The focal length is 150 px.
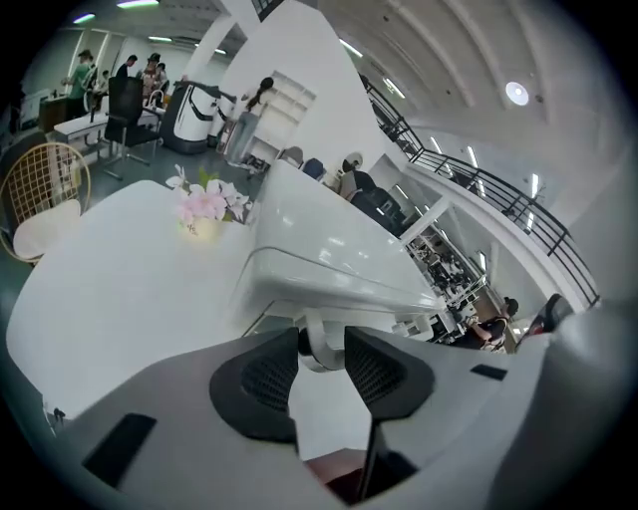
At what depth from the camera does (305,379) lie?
11.04 inches

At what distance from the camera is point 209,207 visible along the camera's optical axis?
24.2cm

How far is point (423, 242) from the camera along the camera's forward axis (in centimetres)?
355.4

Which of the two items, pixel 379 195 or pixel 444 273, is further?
pixel 444 273

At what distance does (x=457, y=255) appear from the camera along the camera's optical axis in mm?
2716

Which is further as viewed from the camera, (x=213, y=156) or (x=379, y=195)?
(x=213, y=156)

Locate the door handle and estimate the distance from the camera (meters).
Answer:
(319,337), 0.097 meters

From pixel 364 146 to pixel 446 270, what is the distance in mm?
3322

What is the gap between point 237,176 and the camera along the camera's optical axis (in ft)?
7.02

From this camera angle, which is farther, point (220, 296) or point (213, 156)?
point (213, 156)

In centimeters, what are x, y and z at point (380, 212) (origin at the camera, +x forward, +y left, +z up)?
(129.2, -55.3, 38.4)

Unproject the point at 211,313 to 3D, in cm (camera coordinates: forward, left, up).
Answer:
(25.3, 21.5, -11.8)

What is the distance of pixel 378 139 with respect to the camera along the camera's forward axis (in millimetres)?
2852

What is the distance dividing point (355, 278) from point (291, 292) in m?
0.06

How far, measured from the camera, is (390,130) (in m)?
3.56

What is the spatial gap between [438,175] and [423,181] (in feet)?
1.52

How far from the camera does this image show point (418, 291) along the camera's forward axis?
0.720 ft

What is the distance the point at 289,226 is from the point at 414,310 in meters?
0.21
